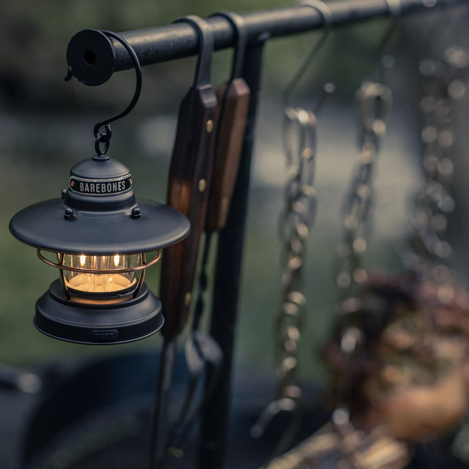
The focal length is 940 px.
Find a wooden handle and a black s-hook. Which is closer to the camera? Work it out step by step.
Wooden handle: pixel (188, 201), depth ~ 68.9 cm
Black s-hook: pixel (130, 107), depth ~ 58.9 cm
Comparison: 58.9 < 68.9
Answer: black s-hook
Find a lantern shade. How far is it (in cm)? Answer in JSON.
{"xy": [98, 228], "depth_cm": 59.3}
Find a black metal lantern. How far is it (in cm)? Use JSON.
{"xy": [99, 255], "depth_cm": 58.8}
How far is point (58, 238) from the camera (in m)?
0.581
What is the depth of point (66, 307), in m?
0.631
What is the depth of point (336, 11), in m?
0.856
